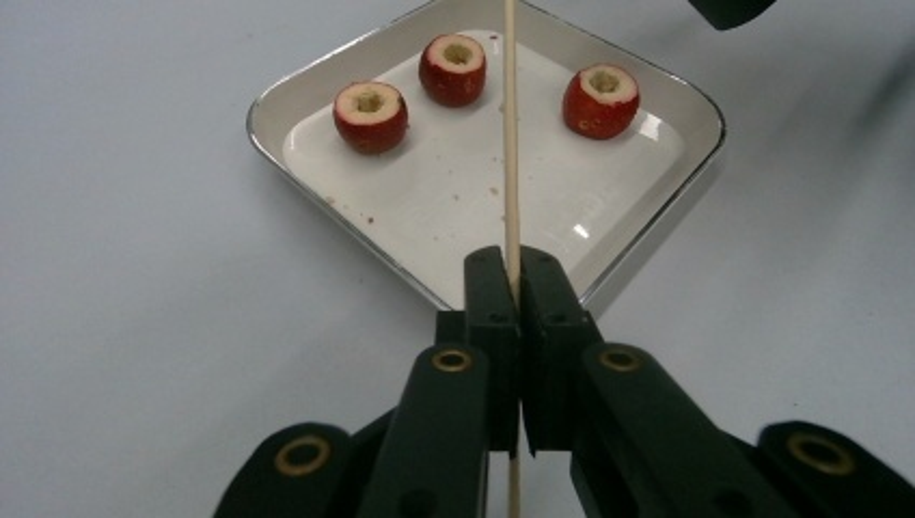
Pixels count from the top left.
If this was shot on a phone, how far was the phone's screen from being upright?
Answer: 57 deg
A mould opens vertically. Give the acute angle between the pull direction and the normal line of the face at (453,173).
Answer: 0 deg
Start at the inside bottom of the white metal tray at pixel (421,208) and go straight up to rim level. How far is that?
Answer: 0.6 inches
